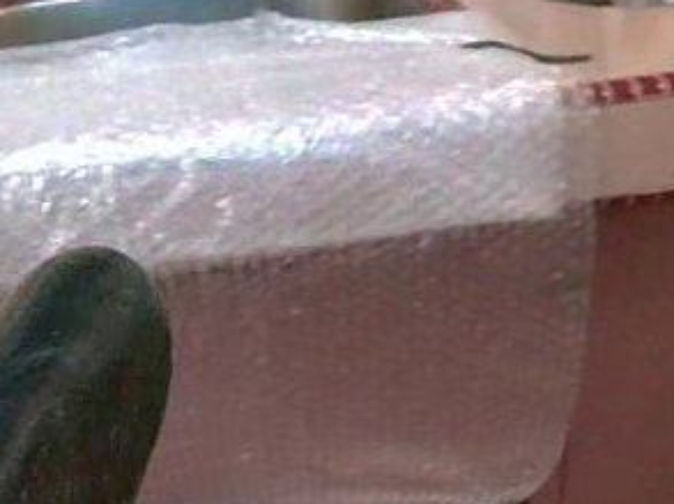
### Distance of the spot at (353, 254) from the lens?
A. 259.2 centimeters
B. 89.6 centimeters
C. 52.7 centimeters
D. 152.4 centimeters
C

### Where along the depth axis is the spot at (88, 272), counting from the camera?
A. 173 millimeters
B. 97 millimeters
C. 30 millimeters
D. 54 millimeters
B

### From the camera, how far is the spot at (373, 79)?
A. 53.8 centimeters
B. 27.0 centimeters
A

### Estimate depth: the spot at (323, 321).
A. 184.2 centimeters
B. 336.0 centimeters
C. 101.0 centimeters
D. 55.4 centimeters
D

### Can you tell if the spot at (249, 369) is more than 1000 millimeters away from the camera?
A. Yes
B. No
B

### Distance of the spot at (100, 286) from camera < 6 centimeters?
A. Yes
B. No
B

